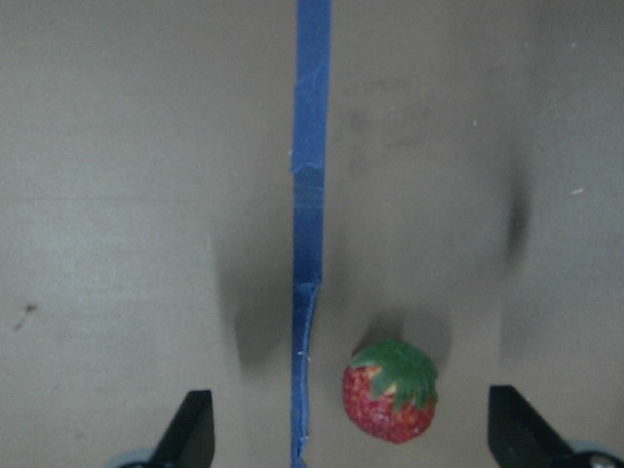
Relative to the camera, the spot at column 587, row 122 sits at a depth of 14.6 centimeters.
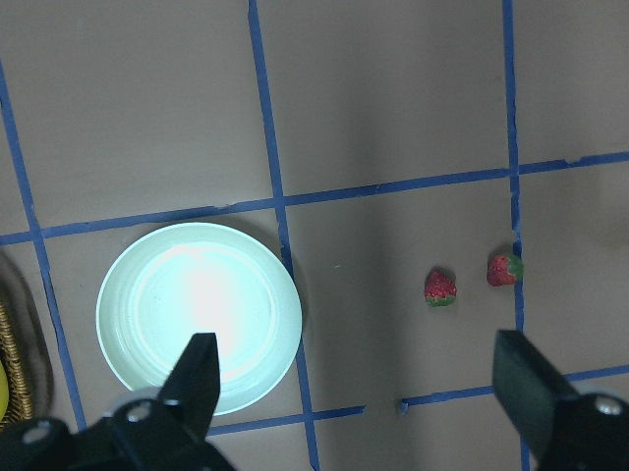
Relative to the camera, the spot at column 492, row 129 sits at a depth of 45.7 centimeters.
